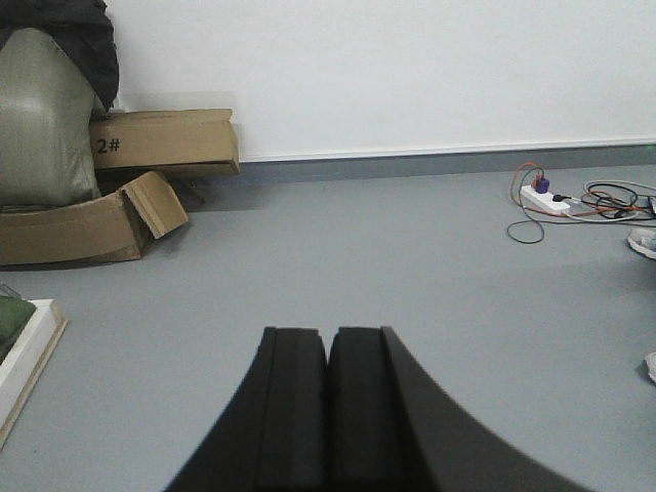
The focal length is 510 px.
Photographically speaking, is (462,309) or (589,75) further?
(589,75)

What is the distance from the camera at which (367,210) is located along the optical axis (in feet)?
6.683

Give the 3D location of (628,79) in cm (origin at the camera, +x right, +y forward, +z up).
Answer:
(125.0, 213.0, 62.3)

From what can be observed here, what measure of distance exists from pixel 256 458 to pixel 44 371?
4.903ft

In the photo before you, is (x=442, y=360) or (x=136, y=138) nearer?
(x=442, y=360)

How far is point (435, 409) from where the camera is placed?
9.1 cm

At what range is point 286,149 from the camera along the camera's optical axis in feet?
7.216

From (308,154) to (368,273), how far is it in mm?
748

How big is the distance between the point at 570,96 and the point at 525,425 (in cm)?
151.9

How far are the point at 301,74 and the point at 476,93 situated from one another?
72.6 centimetres

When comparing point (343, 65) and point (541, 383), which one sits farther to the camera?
point (343, 65)

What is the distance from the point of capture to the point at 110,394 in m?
1.270

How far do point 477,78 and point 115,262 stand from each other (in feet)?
5.123

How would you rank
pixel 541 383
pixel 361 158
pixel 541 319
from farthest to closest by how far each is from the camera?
pixel 361 158 > pixel 541 319 > pixel 541 383

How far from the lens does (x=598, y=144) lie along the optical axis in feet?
7.463

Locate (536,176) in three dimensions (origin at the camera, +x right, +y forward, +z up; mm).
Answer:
(872, 2137, 219)

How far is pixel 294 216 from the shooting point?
2.008 meters

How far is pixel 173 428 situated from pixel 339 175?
1.359 meters

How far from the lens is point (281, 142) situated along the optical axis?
218.0 centimetres

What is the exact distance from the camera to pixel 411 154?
7.334 ft

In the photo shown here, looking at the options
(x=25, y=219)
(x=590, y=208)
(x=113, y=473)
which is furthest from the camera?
(x=590, y=208)

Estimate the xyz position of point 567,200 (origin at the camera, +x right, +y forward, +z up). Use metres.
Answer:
(0.950, 2.031, 0.114)

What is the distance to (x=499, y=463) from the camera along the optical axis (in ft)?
0.246
